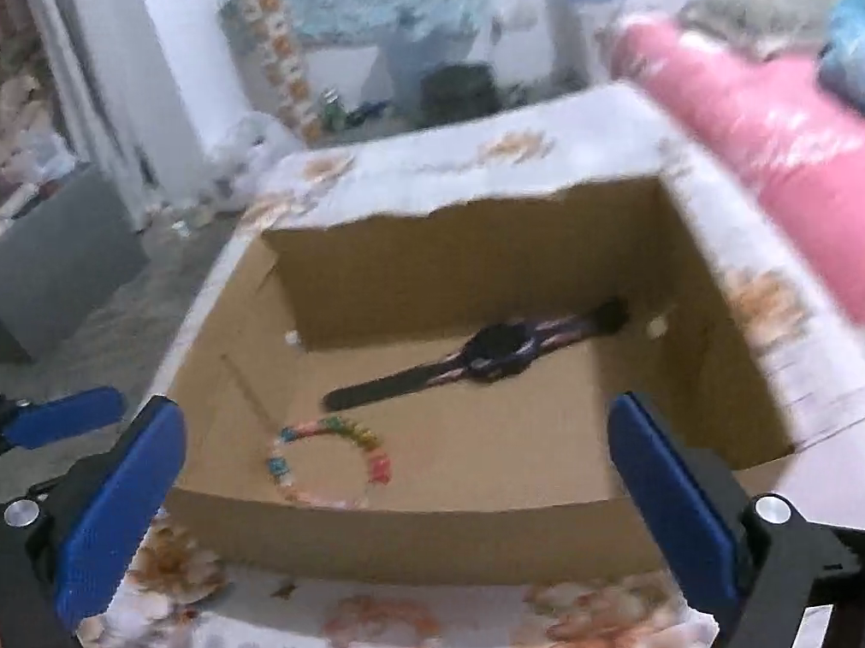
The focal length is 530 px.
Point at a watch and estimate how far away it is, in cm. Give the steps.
Position in the image: (495, 352)
Edge pixels: (323, 405), (627, 312)
Size in pixels = √((627 − 323)² + (405 − 312)²) = 318 px
Physical size ≈ 23.8 cm
Depth = focal length × physical size ÷ size in pixels = 530 × 23.8 ÷ 318 = 39.7 cm
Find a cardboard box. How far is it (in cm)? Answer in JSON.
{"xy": [505, 487], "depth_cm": 29.0}
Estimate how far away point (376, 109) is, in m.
2.221
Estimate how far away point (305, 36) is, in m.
2.103
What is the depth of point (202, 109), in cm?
187.2
